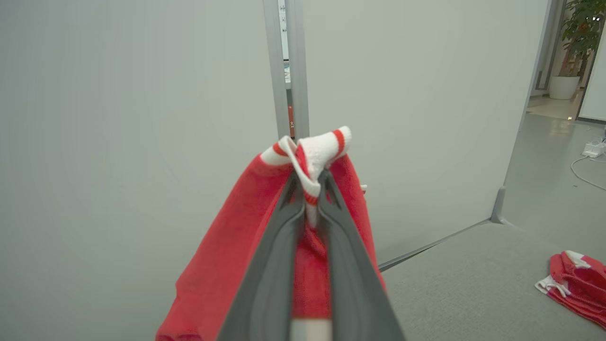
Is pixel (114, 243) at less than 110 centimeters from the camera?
Yes.
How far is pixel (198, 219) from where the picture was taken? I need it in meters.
0.54 meters.
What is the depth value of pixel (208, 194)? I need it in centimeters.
53 centimeters.
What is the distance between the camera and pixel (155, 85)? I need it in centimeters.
42 centimeters.
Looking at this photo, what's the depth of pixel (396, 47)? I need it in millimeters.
526 millimeters.
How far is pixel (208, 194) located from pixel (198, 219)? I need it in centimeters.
7 centimeters.
